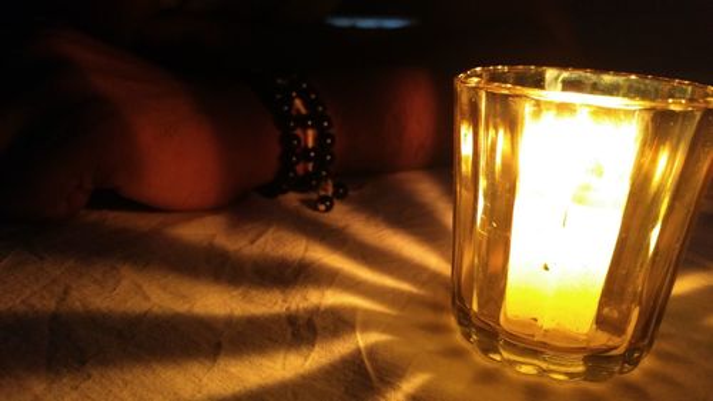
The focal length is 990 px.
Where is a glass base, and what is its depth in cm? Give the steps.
Pixel: (542, 357)
Endpoints: (461, 333), (631, 370)
Size in pixels = sqrt((631 - 461)**2 + (370 - 333)**2) = 174 px
Actual size ~ 4.7 cm
Depth = focal length * actual size / size in pixels = 990 * 4.7 / 174 = 26.7 cm
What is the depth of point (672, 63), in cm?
49.6
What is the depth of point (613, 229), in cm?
26.7
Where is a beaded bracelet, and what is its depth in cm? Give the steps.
Pixel: (301, 140)
Endpoints: (284, 74), (320, 210)
Size in pixels = sqrt((320 - 284)**2 + (210 - 74)**2) = 141 px
Actual size ~ 5.7 cm
Depth = focal length * actual size / size in pixels = 990 * 5.7 / 141 = 40.0 cm
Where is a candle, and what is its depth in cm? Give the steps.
Pixel: (566, 221)
Endpoints: (544, 338), (586, 107)
Size in pixels = sqrt((586 - 544)**2 + (338 - 107)**2) = 235 px
Actual size ~ 6.4 cm
Depth = focal length * actual size / size in pixels = 990 * 6.4 / 235 = 27.0 cm
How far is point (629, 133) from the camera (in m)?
0.26
